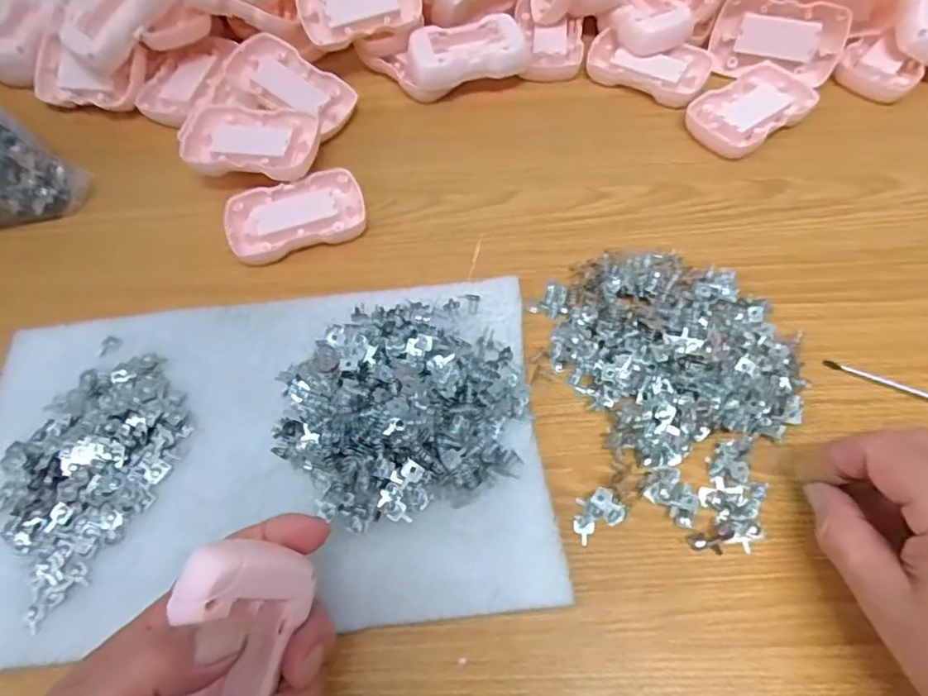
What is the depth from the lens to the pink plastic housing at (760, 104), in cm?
42.8
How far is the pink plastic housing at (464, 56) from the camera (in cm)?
45.2
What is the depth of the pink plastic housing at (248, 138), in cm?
41.1
